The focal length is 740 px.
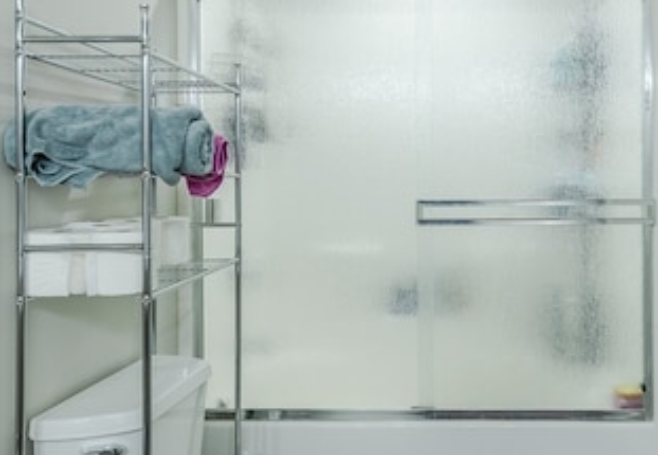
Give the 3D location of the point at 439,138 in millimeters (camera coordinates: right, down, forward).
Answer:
(338, -271, 2206)

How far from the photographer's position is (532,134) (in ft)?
7.08

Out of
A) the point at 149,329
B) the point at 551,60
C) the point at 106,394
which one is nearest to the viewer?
the point at 149,329

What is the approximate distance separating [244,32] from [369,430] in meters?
1.27

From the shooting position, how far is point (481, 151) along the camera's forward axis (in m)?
2.19

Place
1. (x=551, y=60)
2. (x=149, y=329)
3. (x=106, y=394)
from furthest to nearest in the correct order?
(x=551, y=60)
(x=106, y=394)
(x=149, y=329)

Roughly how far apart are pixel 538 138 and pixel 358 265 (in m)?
0.67

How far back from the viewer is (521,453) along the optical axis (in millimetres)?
2191

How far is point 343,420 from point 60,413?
97 centimetres

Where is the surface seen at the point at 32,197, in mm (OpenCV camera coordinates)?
(-567, -62, 1531)

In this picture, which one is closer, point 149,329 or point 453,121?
point 149,329

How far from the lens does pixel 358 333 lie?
7.53 ft

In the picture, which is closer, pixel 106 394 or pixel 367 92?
pixel 106 394

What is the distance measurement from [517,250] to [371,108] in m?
0.62

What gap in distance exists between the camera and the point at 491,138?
2179 millimetres

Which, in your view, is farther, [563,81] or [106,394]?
[563,81]

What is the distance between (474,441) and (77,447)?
117 cm

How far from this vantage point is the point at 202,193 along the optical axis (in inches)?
69.4

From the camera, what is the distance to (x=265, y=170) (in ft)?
7.51

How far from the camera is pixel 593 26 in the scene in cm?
212

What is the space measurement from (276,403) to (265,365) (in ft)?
0.40

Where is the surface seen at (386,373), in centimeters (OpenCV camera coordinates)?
(18, 44, 229)

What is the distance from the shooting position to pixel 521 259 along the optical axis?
86.4 inches
